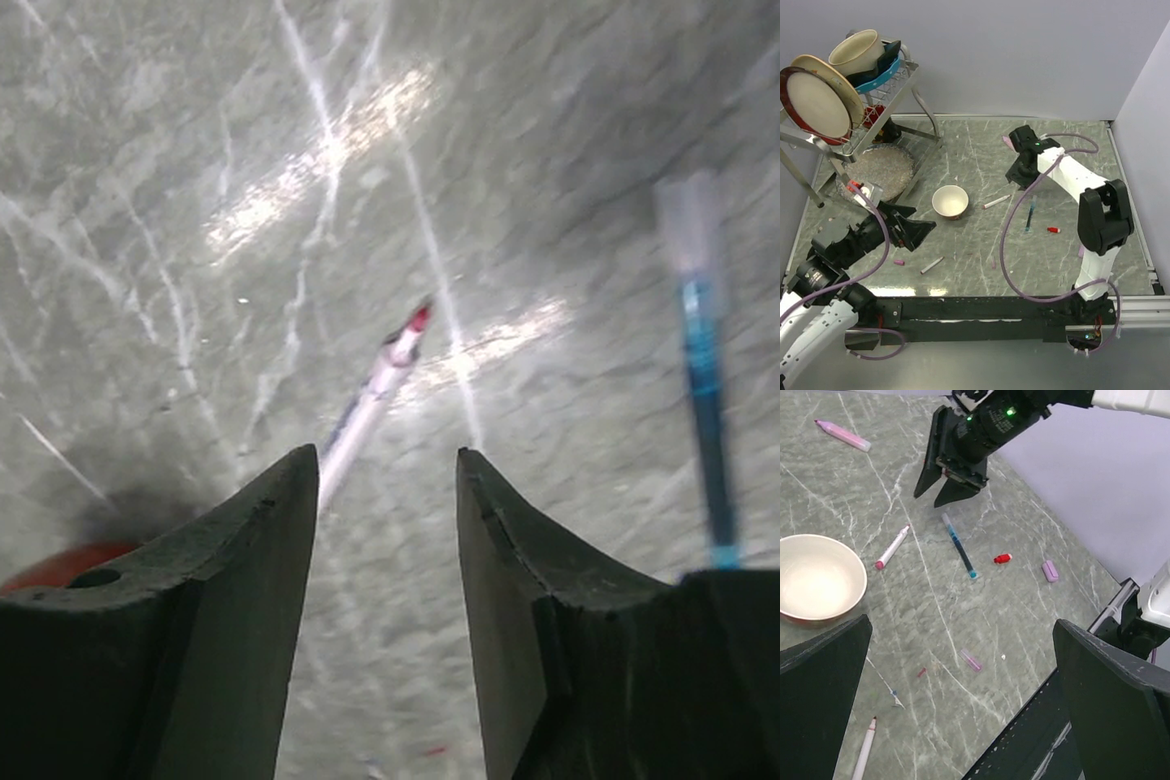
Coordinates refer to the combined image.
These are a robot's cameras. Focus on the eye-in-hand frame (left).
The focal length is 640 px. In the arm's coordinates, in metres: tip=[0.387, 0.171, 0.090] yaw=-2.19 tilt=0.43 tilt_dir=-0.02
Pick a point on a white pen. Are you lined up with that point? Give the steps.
White pen: at (371, 390)
Where the gripper would land: (450, 333)
Error right in the image ≈ -0.028 m
Error up in the image ≈ -0.026 m
Image right, in the arm's axes = (cos(yaw), sin(yaw)) = (cos(-2.19), sin(-2.19)) = (-0.580, -0.814)
Image up, in the arm's axes = (-sin(yaw), cos(yaw)) = (0.814, -0.580)
Move = error right · image right + error up · image up = -0.028 · (-0.580, -0.814) + (-0.026) · (0.814, -0.580) = (-0.005, 0.038) m
Target = tip + move = (0.387, 0.171) + (-0.005, 0.038) = (0.382, 0.209) m
Distance to move = √((-0.005)² + 0.038²) = 0.038 m
Lined up (within 0.02 m)? 0.038 ≥ 0.02, so no
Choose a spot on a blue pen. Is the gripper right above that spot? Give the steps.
Blue pen: at (706, 366)
Where the gripper would land: (450, 333)
Error right in the image ≈ 0.081 m
Error up in the image ≈ -0.003 m
Image right, in the arm's axes = (cos(yaw), sin(yaw)) = (cos(-2.19), sin(-2.19)) = (-0.580, -0.814)
Image up, in the arm's axes = (-sin(yaw), cos(yaw)) = (0.814, -0.580)
Move = error right · image right + error up · image up = 0.081 · (-0.580, -0.814) + (-0.003) · (0.814, -0.580) = (-0.049, -0.064) m
Target = tip + move = (0.387, 0.171) + (-0.049, -0.064) = (0.338, 0.107) m
Distance to move = √((-0.049)² + (-0.064)²) = 0.081 m
Lined up (within 0.02 m)? 0.081 ≥ 0.02, so no
